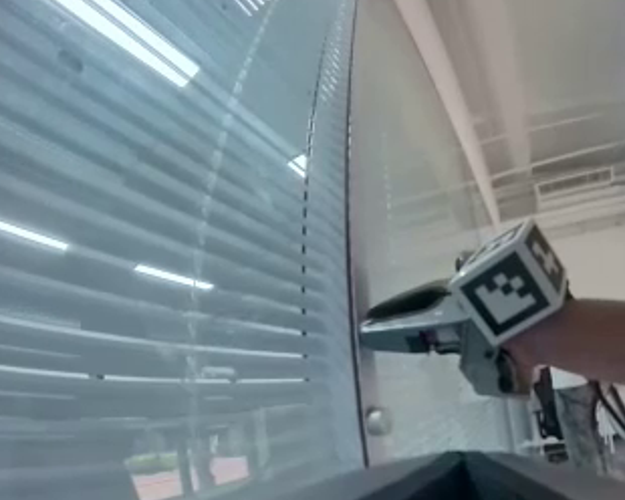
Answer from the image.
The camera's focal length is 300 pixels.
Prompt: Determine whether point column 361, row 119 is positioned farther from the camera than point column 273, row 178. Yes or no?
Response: Yes

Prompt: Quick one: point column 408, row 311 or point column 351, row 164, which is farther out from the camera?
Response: Point column 351, row 164

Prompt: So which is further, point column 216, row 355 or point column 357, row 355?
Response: Point column 357, row 355

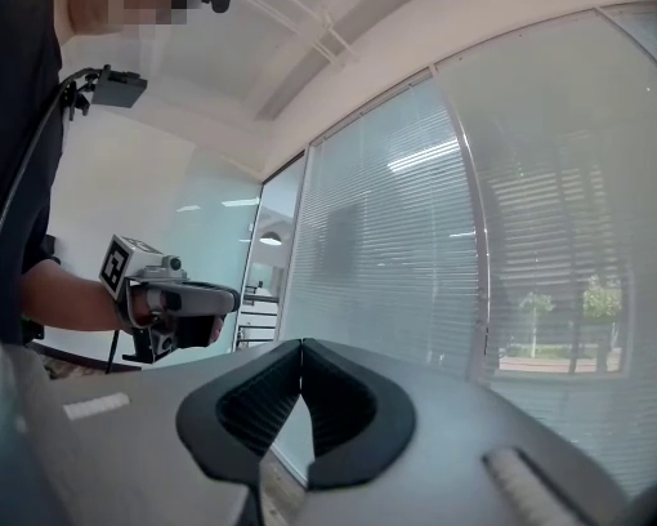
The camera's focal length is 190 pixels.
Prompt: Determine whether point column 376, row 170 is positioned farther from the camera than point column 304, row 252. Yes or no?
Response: No

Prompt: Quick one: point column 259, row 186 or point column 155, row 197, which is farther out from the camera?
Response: Point column 259, row 186

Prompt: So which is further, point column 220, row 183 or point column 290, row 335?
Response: Point column 220, row 183

